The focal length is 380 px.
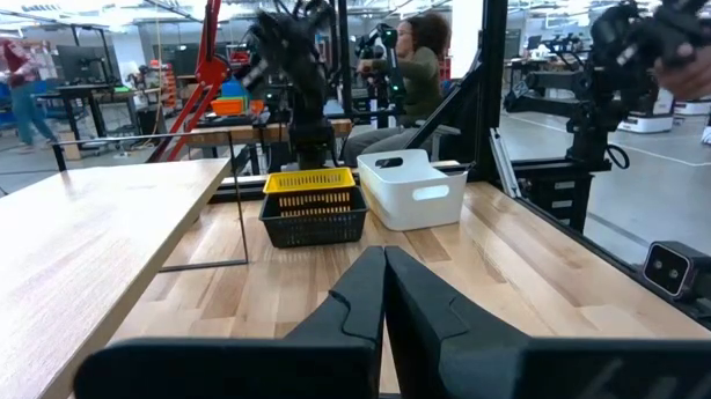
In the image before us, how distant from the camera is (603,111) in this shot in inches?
30.36

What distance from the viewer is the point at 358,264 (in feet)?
0.301

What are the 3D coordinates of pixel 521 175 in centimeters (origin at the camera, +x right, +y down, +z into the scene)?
(35.4, -5.2, 79.7)

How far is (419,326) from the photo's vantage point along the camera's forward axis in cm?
7.0

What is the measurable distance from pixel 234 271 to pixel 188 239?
14.8 centimetres

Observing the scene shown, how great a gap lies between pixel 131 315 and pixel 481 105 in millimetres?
682

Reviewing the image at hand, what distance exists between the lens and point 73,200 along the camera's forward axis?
0.345 metres

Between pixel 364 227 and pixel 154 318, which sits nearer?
pixel 154 318

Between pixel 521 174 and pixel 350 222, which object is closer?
pixel 350 222

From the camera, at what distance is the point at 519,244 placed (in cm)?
52.2

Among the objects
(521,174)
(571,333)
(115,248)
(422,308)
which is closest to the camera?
(422,308)

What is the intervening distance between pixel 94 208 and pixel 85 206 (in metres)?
0.012

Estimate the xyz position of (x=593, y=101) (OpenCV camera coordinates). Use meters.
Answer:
(0.487, -0.202, 0.762)

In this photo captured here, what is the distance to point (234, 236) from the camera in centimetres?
60.0

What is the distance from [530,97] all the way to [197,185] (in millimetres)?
702

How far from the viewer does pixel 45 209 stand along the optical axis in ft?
1.069

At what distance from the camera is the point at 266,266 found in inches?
19.89

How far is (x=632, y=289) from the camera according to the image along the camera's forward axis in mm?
413

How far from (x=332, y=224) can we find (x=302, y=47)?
0.285 m

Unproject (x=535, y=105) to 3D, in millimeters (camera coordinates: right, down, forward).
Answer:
(383, -199, 794)

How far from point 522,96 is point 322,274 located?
1.966 feet

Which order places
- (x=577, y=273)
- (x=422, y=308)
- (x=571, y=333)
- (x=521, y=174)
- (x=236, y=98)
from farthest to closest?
1. (x=236, y=98)
2. (x=521, y=174)
3. (x=577, y=273)
4. (x=571, y=333)
5. (x=422, y=308)

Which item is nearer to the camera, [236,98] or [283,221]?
[283,221]
